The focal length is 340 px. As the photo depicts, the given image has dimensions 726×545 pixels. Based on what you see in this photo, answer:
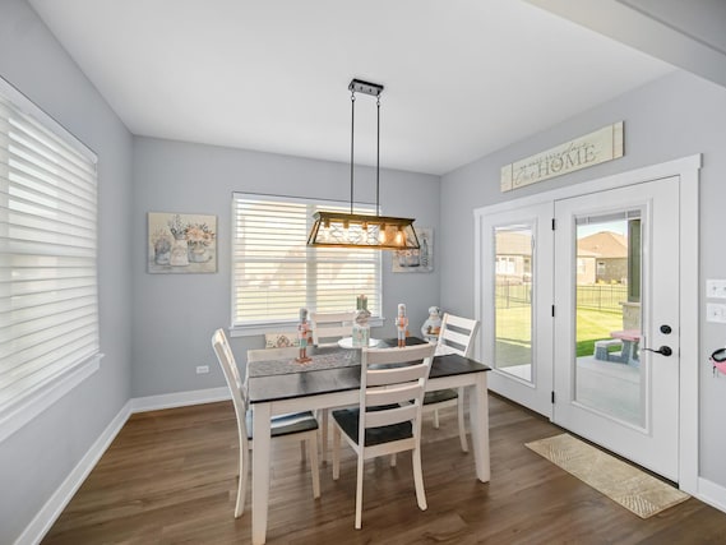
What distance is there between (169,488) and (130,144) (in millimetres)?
3020

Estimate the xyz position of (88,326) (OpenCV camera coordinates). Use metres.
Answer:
(-1.94, 0.38, 2.43)

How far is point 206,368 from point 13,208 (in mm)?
2360

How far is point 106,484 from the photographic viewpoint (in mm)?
2246

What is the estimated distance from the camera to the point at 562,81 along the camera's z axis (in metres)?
2.36

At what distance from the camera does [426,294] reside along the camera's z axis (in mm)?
4629

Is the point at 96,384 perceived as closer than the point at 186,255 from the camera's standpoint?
Yes

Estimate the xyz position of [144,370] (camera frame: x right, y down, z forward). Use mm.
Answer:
(-2178, 982, 3423)

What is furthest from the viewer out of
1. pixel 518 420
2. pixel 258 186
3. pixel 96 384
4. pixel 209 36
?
pixel 258 186

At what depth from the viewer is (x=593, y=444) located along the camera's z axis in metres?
2.72

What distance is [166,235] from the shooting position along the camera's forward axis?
11.3 ft

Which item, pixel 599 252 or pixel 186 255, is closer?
pixel 599 252

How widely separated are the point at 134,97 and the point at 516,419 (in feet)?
14.0

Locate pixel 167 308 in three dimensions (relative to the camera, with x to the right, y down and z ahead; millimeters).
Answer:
(-1988, 365, 3488)

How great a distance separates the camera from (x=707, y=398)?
2063 millimetres

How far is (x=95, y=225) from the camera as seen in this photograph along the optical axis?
2.56 metres

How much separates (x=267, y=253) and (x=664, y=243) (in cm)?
351

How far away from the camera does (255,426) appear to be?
175cm

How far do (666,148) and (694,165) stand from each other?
242 millimetres

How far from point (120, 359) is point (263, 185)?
2.18m

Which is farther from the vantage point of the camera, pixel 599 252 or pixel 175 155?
pixel 175 155

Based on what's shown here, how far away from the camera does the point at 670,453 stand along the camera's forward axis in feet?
7.37

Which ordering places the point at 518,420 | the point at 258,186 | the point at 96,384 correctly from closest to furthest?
1. the point at 96,384
2. the point at 518,420
3. the point at 258,186
